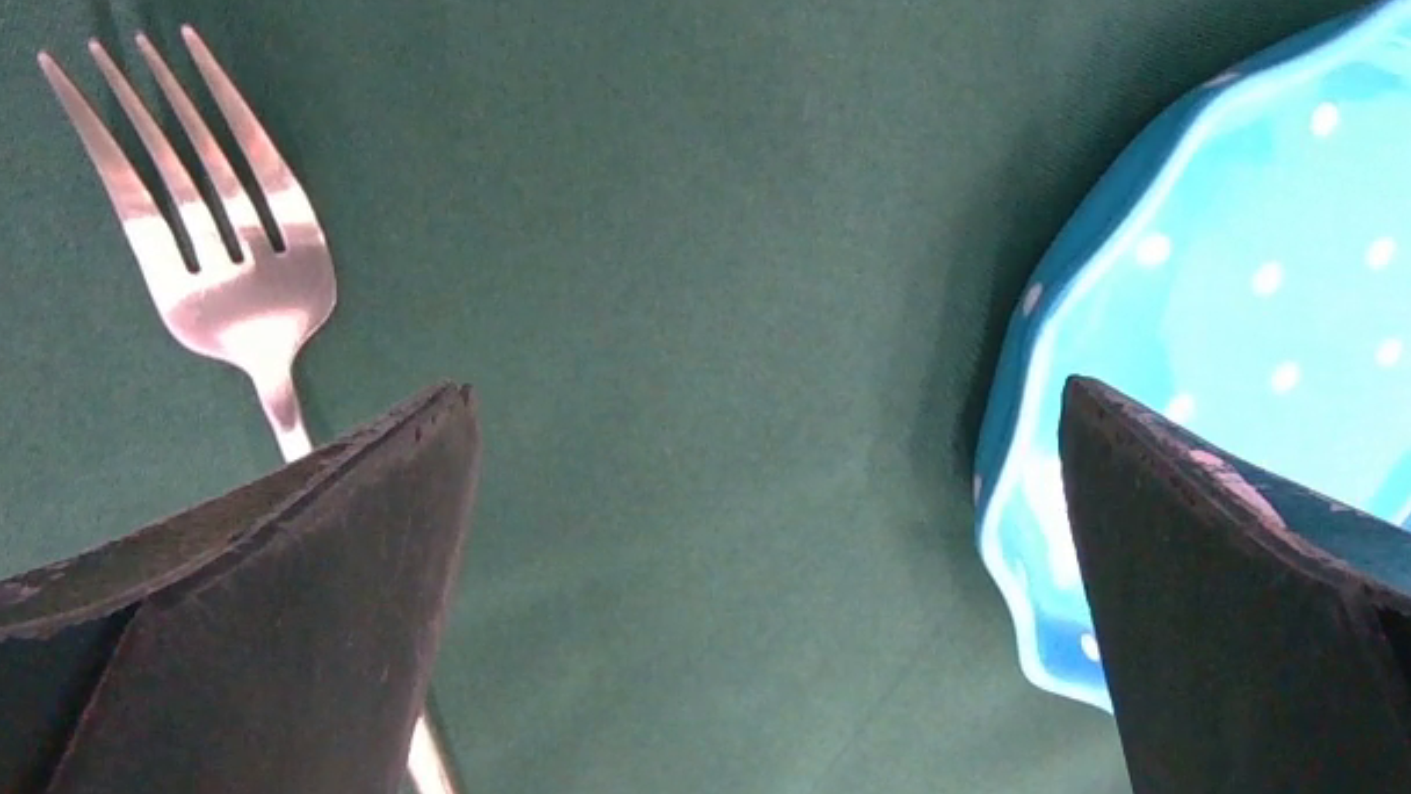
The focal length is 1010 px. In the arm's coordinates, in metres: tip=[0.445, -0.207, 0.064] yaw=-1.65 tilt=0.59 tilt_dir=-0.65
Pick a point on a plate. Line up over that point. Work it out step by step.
Plate: at (1337, 268)
Spot straight below the gripper: (675, 280)
Error right in the picture ≈ 0.166 m
Error up in the picture ≈ -0.019 m
Picture right, in the arm's axes = (cos(yaw), sin(yaw)) = (cos(-1.65), sin(-1.65)) = (-0.079, -0.997)
Picture up, in the arm's axes = (-sin(yaw), cos(yaw)) = (0.997, -0.079)
Move = error right · picture right + error up · picture up = 0.166 · (-0.079, -0.997) + (-0.019) · (0.997, -0.079) = (-0.032, -0.164) m
Target = tip + move = (0.445, -0.207) + (-0.032, -0.164) = (0.413, -0.371) m
Distance to move = √((-0.032)² + (-0.164)²) = 0.167 m
Lined up before moving (within 0.02 m)? 0.167 ≥ 0.02, so no
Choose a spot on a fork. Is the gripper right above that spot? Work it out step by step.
Fork: at (244, 284)
Spot straight below the gripper: (675, 280)
Error right in the picture ≈ -0.073 m
Error up in the picture ≈ 0.011 m
Picture right, in the arm's axes = (cos(yaw), sin(yaw)) = (cos(-1.65), sin(-1.65)) = (-0.079, -0.997)
Picture up, in the arm's axes = (-sin(yaw), cos(yaw)) = (0.997, -0.079)
Move = error right · picture right + error up · picture up = -0.073 · (-0.079, -0.997) + 0.011 · (0.997, -0.079) = (0.017, 0.072) m
Target = tip + move = (0.445, -0.207) + (0.017, 0.072) = (0.462, -0.135) m
Distance to move = √(0.017² + 0.072²) = 0.074 m
Lined up (within 0.02 m)? 0.074 ≥ 0.02, so no
